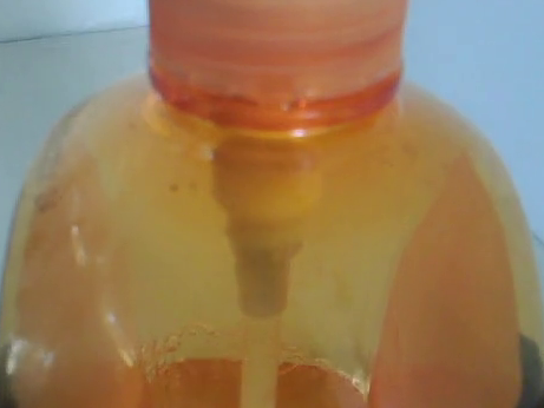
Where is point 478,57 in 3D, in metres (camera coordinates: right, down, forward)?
(0.183, -0.130, 0.513)

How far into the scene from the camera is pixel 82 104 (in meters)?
0.571

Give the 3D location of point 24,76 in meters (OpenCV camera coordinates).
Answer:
(-0.257, -0.133, 0.598)

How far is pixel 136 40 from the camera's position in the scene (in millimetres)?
688

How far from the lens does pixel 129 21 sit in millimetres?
683

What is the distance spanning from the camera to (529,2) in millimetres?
456

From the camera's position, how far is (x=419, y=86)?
0.598m

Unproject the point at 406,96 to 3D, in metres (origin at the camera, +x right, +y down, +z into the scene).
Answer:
(0.136, -0.109, 0.585)

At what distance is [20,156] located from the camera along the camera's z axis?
1.663 feet

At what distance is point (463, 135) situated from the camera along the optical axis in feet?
1.778

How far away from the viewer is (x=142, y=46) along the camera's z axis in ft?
2.230

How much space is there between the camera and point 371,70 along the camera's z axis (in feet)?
2.090

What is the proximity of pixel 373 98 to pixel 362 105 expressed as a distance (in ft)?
0.058

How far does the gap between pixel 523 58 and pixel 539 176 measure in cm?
9.8

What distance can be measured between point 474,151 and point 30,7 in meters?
0.482
